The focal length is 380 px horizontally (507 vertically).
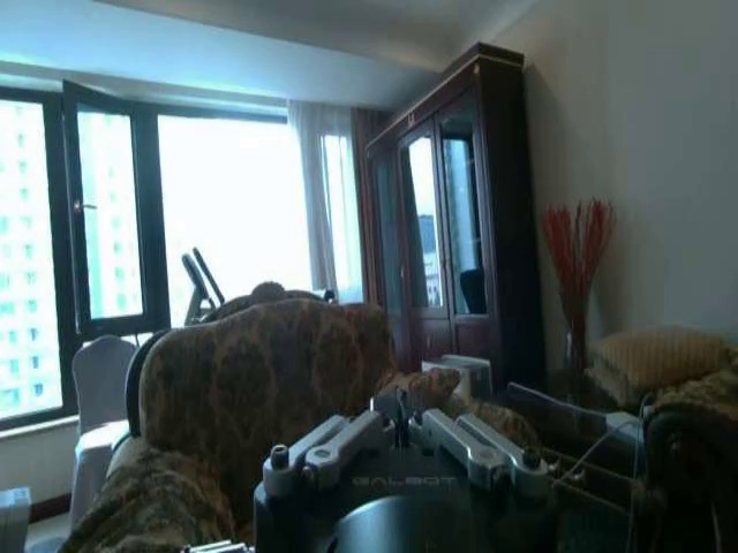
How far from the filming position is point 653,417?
1.180 metres

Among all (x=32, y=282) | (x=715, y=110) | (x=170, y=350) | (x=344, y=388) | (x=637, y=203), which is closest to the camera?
(x=170, y=350)

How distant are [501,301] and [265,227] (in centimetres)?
224.3

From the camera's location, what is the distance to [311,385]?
1.474 m

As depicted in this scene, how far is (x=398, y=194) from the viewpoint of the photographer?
3341 millimetres

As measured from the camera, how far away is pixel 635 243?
2029mm

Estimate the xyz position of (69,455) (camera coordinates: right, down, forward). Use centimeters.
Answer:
(-238.0, 102.5, 290.1)

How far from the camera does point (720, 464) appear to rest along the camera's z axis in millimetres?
1035

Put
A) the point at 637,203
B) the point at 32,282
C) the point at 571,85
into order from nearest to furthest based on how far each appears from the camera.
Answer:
the point at 637,203, the point at 571,85, the point at 32,282

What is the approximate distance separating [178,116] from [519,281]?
301.4 cm

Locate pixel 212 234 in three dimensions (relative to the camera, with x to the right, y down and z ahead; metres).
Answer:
(-1.453, -0.318, 3.372)

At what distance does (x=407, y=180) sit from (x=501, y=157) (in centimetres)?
95.0

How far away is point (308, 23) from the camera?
2683 mm

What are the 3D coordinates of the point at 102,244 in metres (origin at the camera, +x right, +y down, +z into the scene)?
(-2.221, -0.224, 3.035)

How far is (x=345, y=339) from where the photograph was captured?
1.587m

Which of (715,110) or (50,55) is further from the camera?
(50,55)

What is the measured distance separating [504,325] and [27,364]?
351.4 centimetres

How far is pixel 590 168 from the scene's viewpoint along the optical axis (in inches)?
87.63

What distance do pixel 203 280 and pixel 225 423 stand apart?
1.374 metres

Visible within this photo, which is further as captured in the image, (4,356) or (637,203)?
(4,356)

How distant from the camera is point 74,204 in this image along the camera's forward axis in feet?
9.697

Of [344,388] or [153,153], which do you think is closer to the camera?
[344,388]

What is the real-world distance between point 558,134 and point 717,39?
2.623ft
